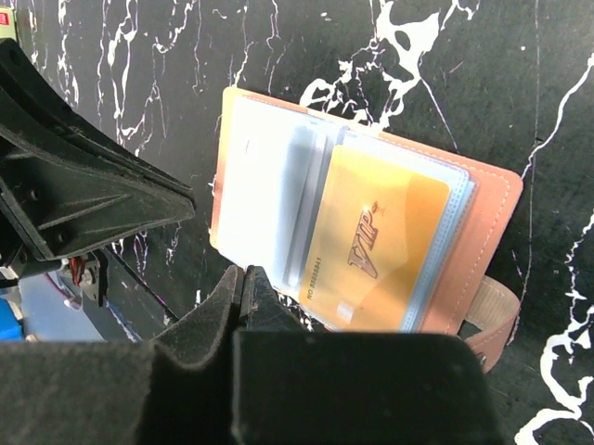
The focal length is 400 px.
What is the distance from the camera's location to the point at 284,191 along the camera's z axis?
210 millimetres

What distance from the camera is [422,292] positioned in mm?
169

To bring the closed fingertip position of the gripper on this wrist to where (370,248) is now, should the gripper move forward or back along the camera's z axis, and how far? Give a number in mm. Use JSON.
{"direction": "forward", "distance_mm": 33}

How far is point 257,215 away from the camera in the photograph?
0.748ft

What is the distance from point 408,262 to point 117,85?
282 millimetres

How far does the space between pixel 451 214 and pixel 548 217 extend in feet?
0.102

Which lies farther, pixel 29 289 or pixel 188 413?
pixel 29 289

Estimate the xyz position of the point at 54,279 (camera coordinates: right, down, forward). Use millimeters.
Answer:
(-347, 82, 546)

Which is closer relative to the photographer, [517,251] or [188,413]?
[188,413]

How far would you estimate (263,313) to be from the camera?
93 mm

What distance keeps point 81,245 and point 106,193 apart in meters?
0.035

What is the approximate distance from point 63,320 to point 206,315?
575mm

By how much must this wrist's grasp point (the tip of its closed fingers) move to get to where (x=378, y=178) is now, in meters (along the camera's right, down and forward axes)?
(0.053, -0.038, 0.024)

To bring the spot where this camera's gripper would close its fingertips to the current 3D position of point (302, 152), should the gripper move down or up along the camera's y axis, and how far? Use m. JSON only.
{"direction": "up", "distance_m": 0.053}

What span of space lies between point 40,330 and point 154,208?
61.4 cm

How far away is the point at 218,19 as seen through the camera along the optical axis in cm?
23.2

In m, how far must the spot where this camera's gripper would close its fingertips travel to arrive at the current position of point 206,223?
0.139

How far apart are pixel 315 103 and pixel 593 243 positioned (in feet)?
0.414

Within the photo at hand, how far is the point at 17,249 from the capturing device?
0.194 metres

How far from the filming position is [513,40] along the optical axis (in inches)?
5.61

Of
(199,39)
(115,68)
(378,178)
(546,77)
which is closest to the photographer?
(546,77)

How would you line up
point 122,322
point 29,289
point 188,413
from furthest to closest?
point 29,289 > point 122,322 > point 188,413

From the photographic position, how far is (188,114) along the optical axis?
0.879 ft

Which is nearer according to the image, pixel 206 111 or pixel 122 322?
pixel 206 111

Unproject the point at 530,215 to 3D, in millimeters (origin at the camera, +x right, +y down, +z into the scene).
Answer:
(83, -2, 150)

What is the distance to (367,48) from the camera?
17.7 centimetres

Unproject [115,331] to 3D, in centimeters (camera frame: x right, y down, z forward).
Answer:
(-20.2, 12.1, 43.1)
